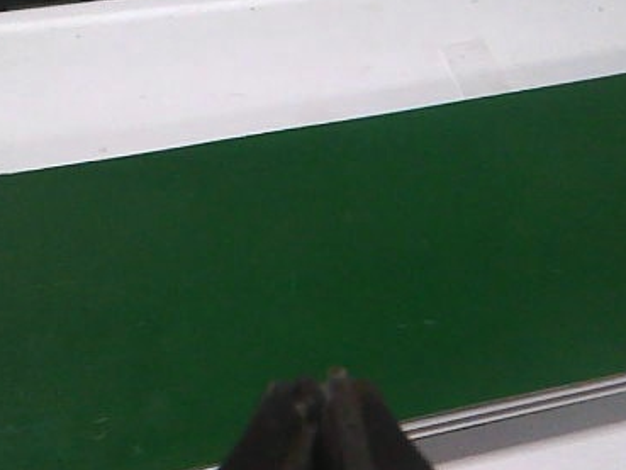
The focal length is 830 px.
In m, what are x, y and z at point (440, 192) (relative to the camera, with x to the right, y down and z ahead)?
(0.057, -0.019, 0.373)

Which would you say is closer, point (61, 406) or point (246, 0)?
point (61, 406)

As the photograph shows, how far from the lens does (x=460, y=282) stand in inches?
13.74

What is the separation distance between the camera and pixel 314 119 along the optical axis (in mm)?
479

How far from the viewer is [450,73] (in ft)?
1.650

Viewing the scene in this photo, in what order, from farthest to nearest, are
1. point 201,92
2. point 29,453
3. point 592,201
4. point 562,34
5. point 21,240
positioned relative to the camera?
point 562,34 > point 201,92 > point 592,201 > point 21,240 > point 29,453

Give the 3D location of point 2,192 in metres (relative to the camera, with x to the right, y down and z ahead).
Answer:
(-0.134, -0.018, 0.360)

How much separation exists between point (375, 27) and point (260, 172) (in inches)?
7.41

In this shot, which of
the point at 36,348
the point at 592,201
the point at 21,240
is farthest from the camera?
the point at 592,201

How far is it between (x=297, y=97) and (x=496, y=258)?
181 millimetres

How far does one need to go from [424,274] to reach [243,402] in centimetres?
9.4

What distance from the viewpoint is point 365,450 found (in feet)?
0.306

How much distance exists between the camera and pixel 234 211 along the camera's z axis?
363mm

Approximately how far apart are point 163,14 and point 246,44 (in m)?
0.056

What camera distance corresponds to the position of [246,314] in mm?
337

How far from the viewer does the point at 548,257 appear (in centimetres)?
35.8

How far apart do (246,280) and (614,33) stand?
32.0 centimetres

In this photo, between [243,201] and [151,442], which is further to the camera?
[243,201]

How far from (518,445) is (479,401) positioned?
7.8cm

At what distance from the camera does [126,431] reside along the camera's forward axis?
0.308 m

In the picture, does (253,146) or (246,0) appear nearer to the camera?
(253,146)

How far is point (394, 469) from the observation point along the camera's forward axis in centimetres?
9.0

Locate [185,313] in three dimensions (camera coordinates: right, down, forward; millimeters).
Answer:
(-51, 32, 336)
